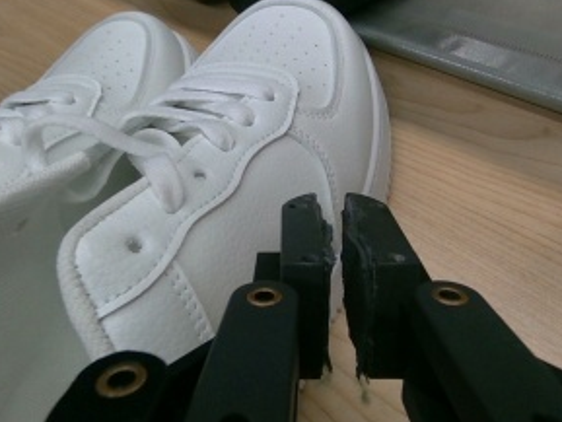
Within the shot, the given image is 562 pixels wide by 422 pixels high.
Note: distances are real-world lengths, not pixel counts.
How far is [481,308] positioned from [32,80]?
0.379m

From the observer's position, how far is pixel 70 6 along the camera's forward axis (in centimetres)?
38.6

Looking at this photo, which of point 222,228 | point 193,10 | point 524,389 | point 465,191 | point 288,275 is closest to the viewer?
point 524,389

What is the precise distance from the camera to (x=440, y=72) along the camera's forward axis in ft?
0.747

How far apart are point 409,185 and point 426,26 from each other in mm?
105

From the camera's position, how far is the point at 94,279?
0.093 m

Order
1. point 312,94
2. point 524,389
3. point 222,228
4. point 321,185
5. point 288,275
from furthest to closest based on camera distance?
point 312,94, point 321,185, point 222,228, point 288,275, point 524,389

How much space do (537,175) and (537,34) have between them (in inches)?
3.39

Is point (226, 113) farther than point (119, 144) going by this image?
Yes

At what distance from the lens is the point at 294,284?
0.259ft

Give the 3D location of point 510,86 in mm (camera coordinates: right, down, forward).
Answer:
(113, -62, 203)

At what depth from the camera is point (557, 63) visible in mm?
203

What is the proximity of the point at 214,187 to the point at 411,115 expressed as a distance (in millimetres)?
149

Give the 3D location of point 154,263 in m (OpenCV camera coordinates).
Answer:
(-0.030, 0.012, 0.101)

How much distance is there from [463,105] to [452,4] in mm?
74

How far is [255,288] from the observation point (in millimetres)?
74

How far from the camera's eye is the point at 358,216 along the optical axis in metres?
0.095

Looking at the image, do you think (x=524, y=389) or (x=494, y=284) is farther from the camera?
(x=494, y=284)

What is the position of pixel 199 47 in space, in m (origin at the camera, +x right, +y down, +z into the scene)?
(-0.058, -0.116, 0.301)

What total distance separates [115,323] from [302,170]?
7.2cm

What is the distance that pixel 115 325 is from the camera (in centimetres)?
9.8

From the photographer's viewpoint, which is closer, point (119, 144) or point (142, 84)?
point (119, 144)

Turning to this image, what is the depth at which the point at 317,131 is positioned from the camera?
5.99 inches
